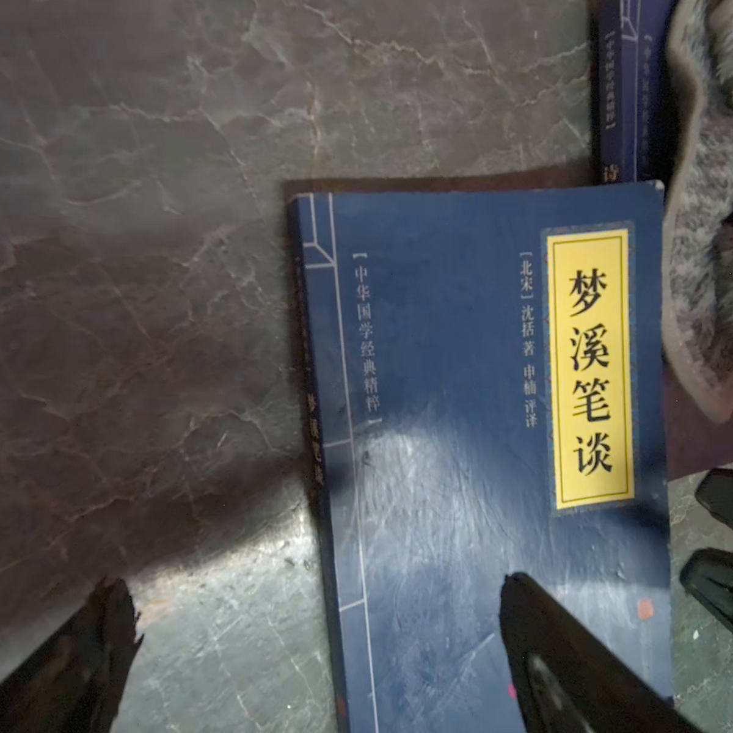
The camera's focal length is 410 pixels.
- In the photo, which way is away from the book located at (483, 303) for the gripper, vertically speaking?
1: down
2: up
- 1
- Which sideways direction should the gripper take to stay clear of the book located at (483, 303)?
1: right
2: left
- 2
- If the gripper moves 13 centimeters straight forward, do its fingertips undershoot the position level with the book located at (483, 303)?
1: No
2: Yes
- 1
